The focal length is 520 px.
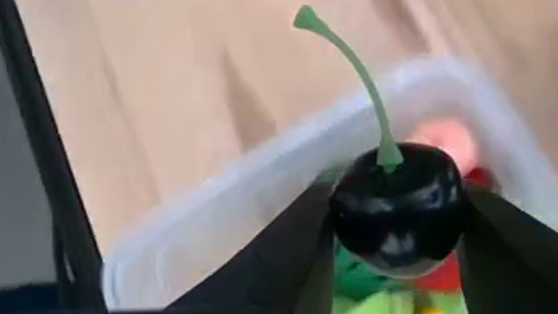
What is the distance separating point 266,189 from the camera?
0.737 ft

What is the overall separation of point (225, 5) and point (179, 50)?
0.129ft

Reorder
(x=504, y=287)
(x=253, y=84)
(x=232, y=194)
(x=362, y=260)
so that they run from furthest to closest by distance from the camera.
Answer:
1. (x=253, y=84)
2. (x=232, y=194)
3. (x=362, y=260)
4. (x=504, y=287)

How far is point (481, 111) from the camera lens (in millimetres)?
175

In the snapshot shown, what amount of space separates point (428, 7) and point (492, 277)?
0.214m

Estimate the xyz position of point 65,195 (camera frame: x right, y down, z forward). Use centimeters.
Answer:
(-13.0, 2.3, 34.4)

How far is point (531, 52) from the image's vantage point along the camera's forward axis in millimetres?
241

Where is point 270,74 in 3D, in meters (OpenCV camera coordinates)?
(-0.004, -0.047, 0.296)

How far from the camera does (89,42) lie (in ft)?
1.135

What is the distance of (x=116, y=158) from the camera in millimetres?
331

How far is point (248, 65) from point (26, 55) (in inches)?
6.37

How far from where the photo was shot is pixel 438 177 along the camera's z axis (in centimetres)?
9.2

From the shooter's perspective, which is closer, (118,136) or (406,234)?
(406,234)

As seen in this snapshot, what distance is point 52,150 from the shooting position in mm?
350

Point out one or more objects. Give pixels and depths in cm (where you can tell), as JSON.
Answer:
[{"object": "clear tupperware", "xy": [229, 203]}, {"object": "dark toy cherry", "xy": [399, 203], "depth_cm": 9.1}]

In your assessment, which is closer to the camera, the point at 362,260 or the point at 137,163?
the point at 362,260

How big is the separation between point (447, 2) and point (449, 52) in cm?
2.7

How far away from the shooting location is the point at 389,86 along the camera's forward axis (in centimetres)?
18.4
